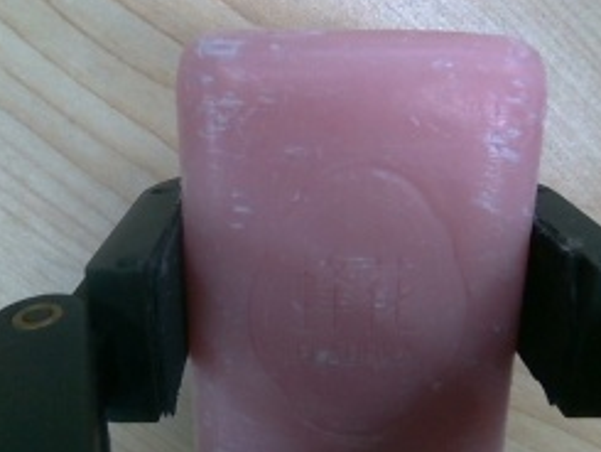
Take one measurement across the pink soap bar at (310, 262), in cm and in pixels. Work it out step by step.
True span ≈ 4.9 cm
Opposite edges: (187, 262), (523, 262)
Span in pixels = 523 - 187 = 336 px
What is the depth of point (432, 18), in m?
0.113
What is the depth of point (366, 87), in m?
0.068
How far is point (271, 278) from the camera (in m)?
0.075
